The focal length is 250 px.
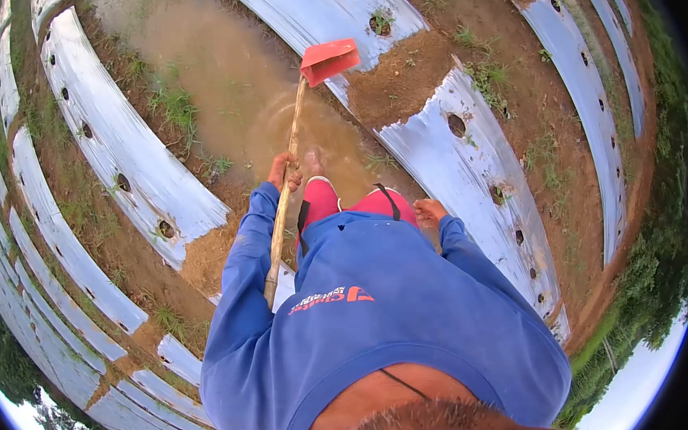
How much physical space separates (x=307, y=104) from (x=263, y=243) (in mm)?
872

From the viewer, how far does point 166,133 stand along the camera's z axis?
1.055 meters

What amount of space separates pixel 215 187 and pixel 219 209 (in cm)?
11.9

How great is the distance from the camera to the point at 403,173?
1249mm

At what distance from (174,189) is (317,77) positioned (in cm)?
88.1

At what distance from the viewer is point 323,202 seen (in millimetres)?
708

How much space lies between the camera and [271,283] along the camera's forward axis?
45.0 cm

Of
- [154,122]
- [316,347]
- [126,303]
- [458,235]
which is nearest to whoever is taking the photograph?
[316,347]

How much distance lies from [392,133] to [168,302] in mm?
1949

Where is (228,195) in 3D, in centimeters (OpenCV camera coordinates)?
(-60.4, -9.8, 121.4)

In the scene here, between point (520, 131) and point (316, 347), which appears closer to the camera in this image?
point (316, 347)

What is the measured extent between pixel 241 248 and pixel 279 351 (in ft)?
0.882

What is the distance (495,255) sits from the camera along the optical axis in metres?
1.334

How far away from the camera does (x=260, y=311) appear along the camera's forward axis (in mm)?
336

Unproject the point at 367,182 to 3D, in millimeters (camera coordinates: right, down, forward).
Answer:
(122, -171, 1308)

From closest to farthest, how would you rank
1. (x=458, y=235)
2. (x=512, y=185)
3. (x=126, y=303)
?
(x=458, y=235) → (x=512, y=185) → (x=126, y=303)

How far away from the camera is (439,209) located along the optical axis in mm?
639

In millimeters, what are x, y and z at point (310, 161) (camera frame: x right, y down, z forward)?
(-162, -265, 1203)

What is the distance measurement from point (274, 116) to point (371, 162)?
1.757 feet

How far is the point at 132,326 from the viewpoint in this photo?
4.423 feet

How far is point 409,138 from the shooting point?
1095 millimetres

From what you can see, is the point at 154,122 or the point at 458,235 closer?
the point at 458,235

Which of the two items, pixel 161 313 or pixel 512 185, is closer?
pixel 512 185
